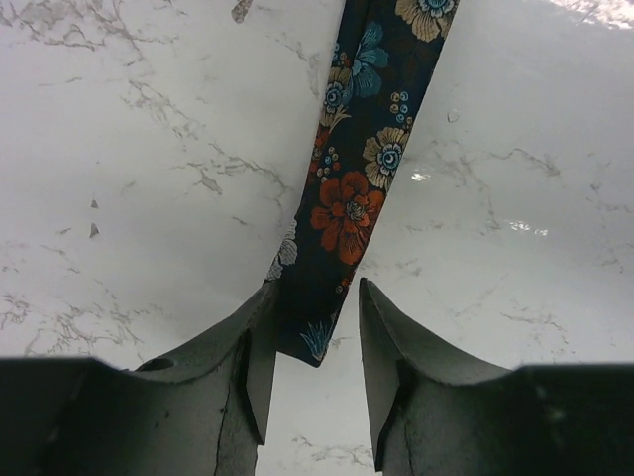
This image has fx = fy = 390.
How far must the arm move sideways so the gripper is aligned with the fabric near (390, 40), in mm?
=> right 26 millimetres
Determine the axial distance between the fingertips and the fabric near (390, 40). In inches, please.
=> ~2.3 inches
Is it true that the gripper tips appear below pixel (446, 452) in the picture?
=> no
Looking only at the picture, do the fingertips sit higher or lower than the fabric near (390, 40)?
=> lower
